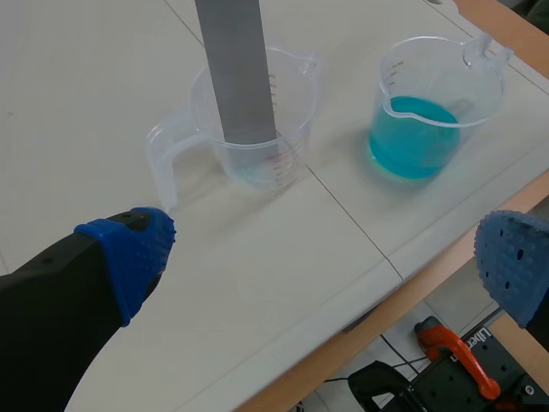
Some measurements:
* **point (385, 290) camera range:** 11.5 in
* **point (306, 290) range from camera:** 11.6 in
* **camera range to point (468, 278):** 50.1 in
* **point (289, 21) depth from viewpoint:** 17.2 in
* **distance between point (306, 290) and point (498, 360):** 12.6 in
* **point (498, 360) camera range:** 17.8 in
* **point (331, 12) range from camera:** 17.4 in
